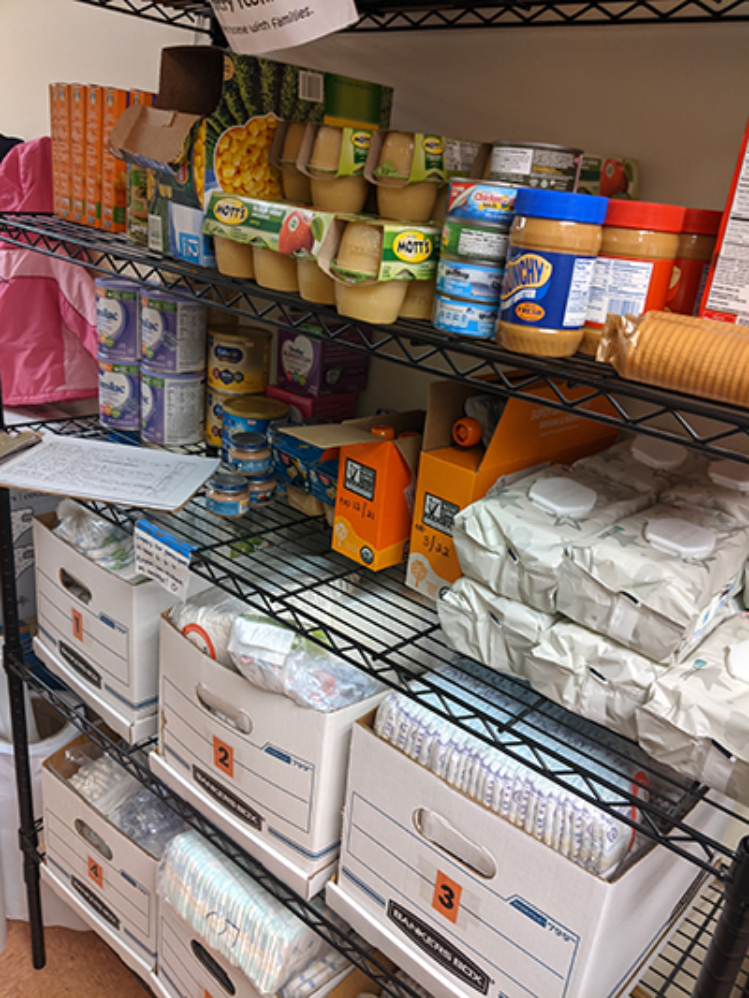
Query: Give your best guess for how wide the yellow box at pixel (485,467) is.
[A] 0.4 feet
[B] 0.7 feet
Result: [A] 0.4 feet
Query: Quick question, how long is the white cardboard banker box at pixel (255,763)?
[A] 2.1 feet
[B] 1.2 feet
Result: [B] 1.2 feet
Query: Planning a pinch grasp on the white cardboard banker box at pixel (255,763): how wide is it?
[A] 1.6 feet
[B] 0.8 feet
Result: [B] 0.8 feet
Query: Along whichever side is longest, how long is the can of tuna at pixel (536,165)?
[A] 0.3 feet
[B] 0.2 feet
[C] 0.5 feet
Result: [A] 0.3 feet
Query: What distance separates the yellow box at pixel (485,467) from the can of tuna at pixel (536,165)?
[A] 0.5 feet
[B] 0.7 feet
[C] 0.4 feet
[D] 1.1 feet
Result: [D] 1.1 feet
Query: What is the maximum extent of the yellow box at pixel (485,467)?
[A] 1.0 feet
[B] 0.6 feet
Result: [A] 1.0 feet
